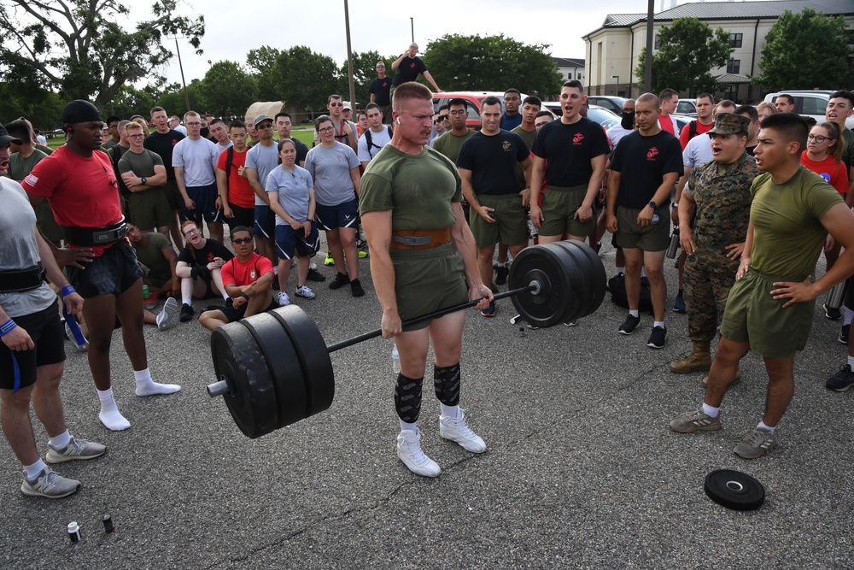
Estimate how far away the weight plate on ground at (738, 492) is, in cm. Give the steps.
Edge pixels: (704, 482), (764, 497)
True size ≈ 31.1 cm
Size in pixels = sqrt((764 - 704)^2 + (497 - 482)^2) = 62 px
Focal length ≈ 570 px
Distance from the camera = focal length * true size / size in pixels = 570 * 31.1 / 62 = 285.9 cm
